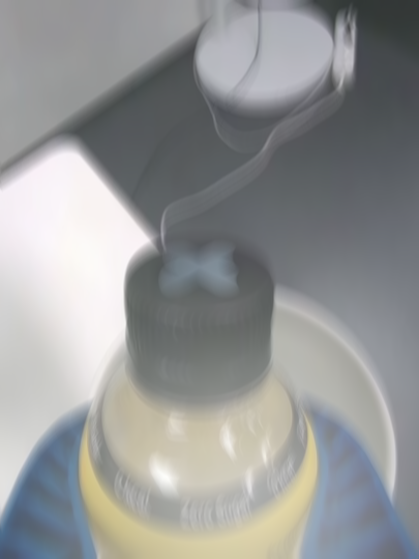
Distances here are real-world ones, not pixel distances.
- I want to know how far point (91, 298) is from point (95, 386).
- Roughly 30.1 cm
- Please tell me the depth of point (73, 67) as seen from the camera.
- Roughly 154.1 cm
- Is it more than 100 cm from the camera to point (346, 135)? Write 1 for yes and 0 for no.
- 1
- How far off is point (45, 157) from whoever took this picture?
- Roughly 68.6 cm
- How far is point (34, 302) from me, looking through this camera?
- Roughly 58.3 cm
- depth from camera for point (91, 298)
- Roughly 57.4 cm
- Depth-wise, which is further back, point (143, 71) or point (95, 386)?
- Point (143, 71)
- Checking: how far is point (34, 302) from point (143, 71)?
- Roughly 152.7 cm
